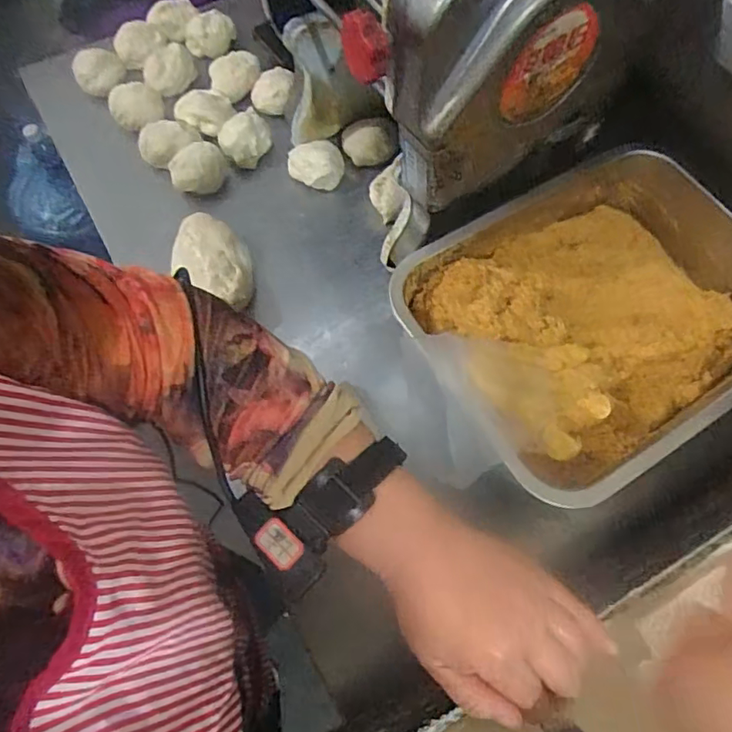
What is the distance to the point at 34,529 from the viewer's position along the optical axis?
0.214 m

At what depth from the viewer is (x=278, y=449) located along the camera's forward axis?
32.2cm

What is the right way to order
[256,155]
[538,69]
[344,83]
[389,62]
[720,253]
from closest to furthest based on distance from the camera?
1. [389,62]
2. [538,69]
3. [720,253]
4. [344,83]
5. [256,155]

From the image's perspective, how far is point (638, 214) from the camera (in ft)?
2.006

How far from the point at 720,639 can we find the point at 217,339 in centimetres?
33.5

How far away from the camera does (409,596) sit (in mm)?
312

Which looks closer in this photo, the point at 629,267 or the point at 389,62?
the point at 389,62

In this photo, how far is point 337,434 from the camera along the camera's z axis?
0.332 meters

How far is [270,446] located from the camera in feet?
1.062

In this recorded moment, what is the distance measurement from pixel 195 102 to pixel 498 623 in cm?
71.9

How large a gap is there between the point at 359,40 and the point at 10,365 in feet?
0.967

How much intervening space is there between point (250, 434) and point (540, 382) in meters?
0.266

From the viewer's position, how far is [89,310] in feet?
0.922

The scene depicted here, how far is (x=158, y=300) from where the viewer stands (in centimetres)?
31.5

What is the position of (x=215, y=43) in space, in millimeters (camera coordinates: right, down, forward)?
(-216, -463, 784)

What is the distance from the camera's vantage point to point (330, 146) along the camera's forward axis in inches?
27.66

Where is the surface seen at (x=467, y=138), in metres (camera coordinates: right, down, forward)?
(0.080, -0.181, 0.434)

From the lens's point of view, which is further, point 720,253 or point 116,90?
point 116,90

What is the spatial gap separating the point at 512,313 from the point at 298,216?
32.4cm

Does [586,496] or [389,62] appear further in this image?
[586,496]

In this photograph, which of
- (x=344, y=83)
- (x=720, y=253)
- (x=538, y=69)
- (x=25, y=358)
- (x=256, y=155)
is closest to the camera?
(x=25, y=358)

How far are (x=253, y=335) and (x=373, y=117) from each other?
459mm

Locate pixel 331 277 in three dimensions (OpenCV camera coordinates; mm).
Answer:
(-43, -110, 684)
